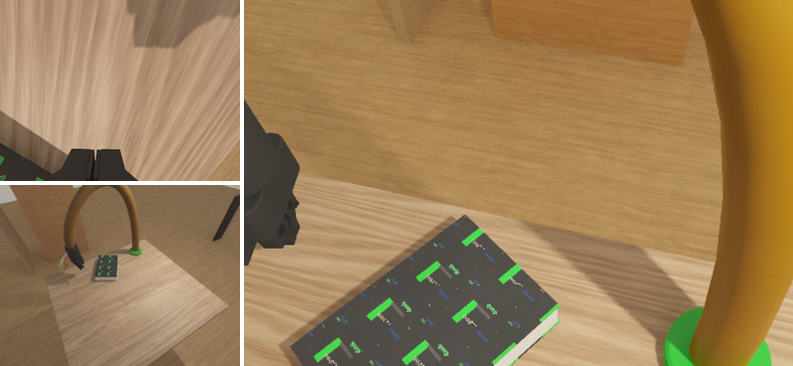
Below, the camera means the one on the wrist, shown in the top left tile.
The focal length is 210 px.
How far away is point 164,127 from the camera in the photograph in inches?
5.96

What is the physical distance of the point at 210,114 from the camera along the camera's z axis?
14.4 centimetres

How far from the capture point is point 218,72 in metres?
0.128

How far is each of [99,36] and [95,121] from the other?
0.061 m

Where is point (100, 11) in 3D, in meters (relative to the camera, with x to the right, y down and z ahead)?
(-0.010, -0.041, 0.111)

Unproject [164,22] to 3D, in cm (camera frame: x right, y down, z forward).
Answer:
(2.3, -3.6, 11.4)

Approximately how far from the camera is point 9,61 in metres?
0.127

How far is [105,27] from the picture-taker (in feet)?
0.379

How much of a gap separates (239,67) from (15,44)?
13.1 cm

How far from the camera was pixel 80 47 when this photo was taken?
0.399ft

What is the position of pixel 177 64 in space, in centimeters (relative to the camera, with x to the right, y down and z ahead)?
(3.4, -1.5, 12.6)

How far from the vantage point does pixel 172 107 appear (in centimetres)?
14.2

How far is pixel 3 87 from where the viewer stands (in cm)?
13.7

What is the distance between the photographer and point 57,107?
0.144m
